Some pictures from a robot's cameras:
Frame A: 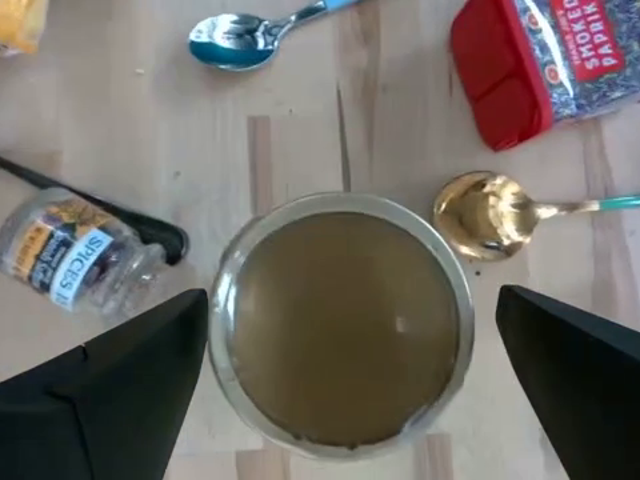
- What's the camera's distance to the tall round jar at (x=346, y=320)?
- 0.097m
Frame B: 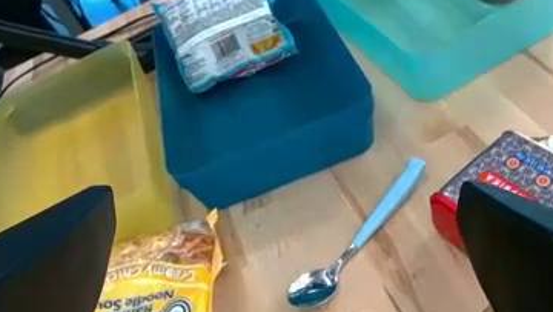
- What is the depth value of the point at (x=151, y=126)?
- 0.498m
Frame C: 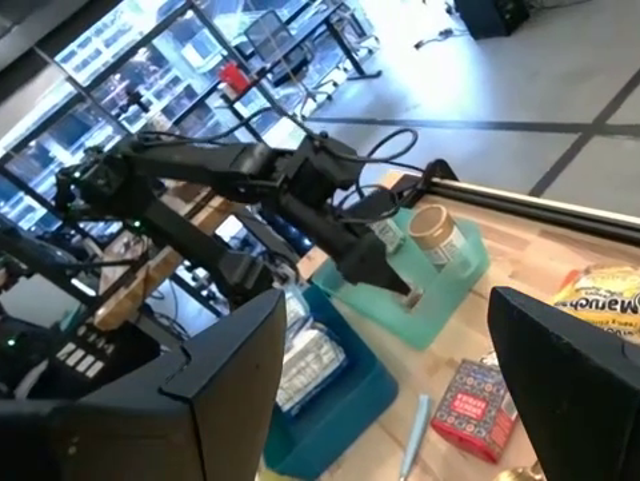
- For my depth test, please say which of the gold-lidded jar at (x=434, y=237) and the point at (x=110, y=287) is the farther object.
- the point at (x=110, y=287)
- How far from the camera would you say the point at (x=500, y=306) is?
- 0.109m
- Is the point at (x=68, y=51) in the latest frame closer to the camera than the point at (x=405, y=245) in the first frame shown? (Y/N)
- N
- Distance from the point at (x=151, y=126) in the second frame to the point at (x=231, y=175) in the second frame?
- 0.123m
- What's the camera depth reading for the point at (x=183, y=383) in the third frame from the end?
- 0.091m
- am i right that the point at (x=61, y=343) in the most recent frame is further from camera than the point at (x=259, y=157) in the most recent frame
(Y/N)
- Y
